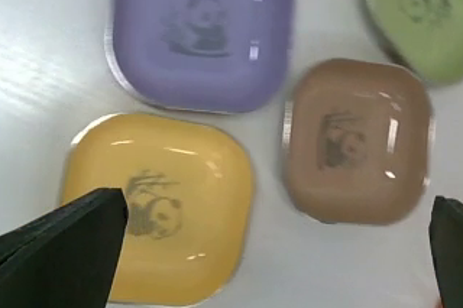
1. Is the gripper currently left of the yellow plate at (185, 177)?
No
2. camera frame: the location of the purple plate at (201, 29) relative to the yellow plate at (185, 177), as left/right, up/down, forward/back distances? [cm]
Right: 1.3 cm / up: 12.1 cm / forward: 0.1 cm
